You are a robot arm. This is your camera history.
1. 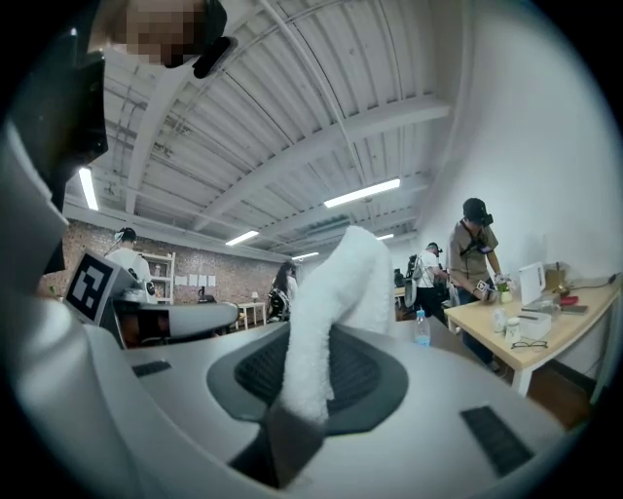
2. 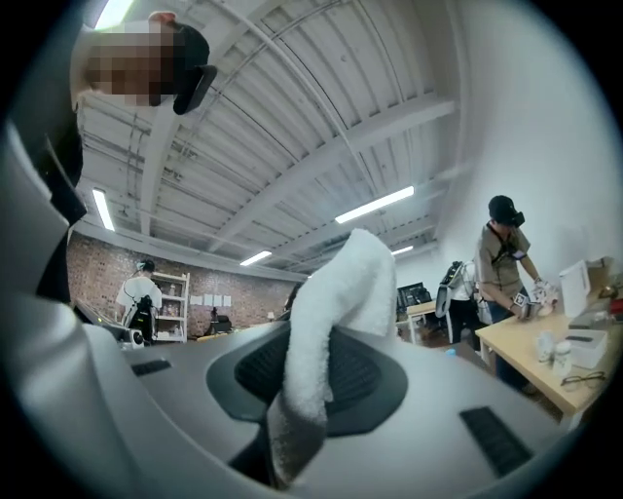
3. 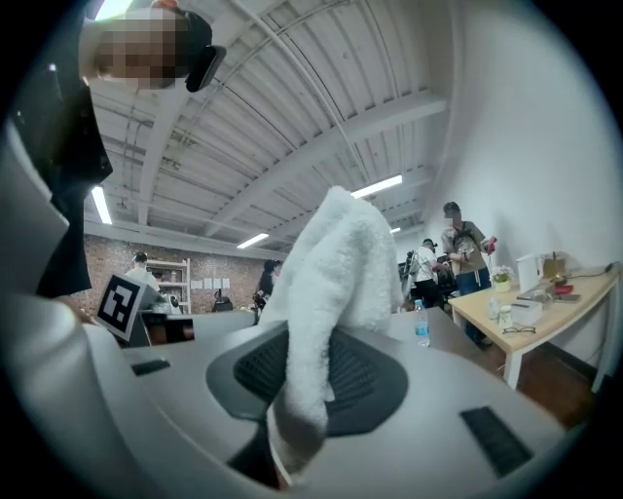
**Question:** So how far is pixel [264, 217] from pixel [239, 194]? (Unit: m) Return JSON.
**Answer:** {"value_m": 1.17}

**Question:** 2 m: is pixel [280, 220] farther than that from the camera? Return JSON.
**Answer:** {"value": true}

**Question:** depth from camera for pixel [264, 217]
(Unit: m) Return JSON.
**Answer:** {"value_m": 3.78}

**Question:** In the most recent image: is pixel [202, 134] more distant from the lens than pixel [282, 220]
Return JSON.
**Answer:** {"value": false}

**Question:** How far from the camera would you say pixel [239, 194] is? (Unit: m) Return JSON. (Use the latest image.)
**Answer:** {"value_m": 2.65}

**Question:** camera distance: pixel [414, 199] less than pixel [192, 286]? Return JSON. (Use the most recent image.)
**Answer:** {"value": false}

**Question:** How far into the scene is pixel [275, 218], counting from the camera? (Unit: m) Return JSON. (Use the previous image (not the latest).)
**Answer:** {"value_m": 3.09}

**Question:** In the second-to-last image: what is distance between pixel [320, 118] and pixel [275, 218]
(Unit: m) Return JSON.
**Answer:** {"value_m": 2.12}

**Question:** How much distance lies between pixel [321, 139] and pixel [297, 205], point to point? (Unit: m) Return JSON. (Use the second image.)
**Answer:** {"value_m": 1.33}

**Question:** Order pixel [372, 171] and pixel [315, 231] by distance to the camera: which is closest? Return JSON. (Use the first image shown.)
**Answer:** {"value": "pixel [372, 171]"}

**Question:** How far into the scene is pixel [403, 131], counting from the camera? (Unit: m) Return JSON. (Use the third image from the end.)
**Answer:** {"value_m": 1.63}

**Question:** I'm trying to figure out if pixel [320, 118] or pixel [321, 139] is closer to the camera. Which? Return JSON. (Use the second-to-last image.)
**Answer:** {"value": "pixel [320, 118]"}

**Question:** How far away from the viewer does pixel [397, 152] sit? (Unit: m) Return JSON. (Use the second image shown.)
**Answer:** {"value_m": 1.82}

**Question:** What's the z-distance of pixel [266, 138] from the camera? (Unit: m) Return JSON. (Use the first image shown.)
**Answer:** {"value_m": 1.69}

